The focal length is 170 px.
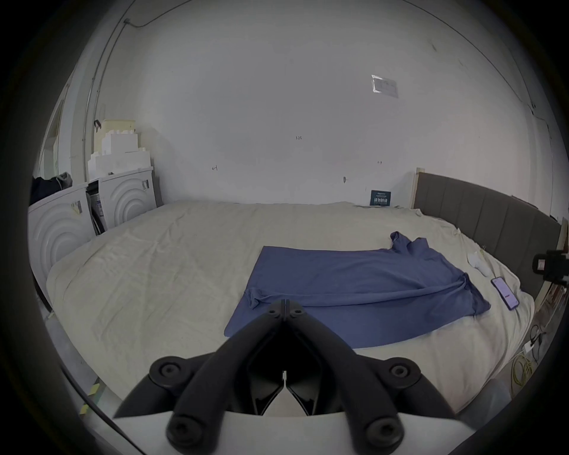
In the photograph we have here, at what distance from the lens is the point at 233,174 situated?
3.880 ft

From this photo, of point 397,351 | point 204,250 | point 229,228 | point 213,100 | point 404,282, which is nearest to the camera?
point 397,351

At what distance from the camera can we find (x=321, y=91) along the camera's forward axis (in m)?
0.907

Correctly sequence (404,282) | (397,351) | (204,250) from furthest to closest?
(204,250) → (404,282) → (397,351)

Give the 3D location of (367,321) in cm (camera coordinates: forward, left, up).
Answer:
(27.6, -16.3, -18.7)

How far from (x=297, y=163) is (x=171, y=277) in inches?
40.40

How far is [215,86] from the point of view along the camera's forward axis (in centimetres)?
92.4

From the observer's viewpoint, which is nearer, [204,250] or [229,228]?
[204,250]

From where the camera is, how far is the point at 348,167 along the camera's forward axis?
109.7 cm

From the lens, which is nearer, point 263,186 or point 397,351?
point 397,351

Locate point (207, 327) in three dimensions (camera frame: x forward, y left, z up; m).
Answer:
(0.261, 0.148, -0.190)

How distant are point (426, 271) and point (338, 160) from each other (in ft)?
3.054

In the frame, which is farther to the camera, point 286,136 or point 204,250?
point 286,136

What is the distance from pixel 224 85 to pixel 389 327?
1.592 metres

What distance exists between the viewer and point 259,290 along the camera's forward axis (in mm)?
364

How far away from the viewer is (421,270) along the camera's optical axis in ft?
1.278

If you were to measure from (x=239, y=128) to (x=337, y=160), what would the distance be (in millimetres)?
742

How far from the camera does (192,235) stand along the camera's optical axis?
0.620m

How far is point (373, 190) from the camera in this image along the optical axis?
1134 mm

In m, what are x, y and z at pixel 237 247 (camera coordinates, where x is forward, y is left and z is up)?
(0.545, 0.158, -0.064)

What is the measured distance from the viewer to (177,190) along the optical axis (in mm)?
1266

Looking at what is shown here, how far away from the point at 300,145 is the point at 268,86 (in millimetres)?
518

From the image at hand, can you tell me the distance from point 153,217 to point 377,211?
1.407m
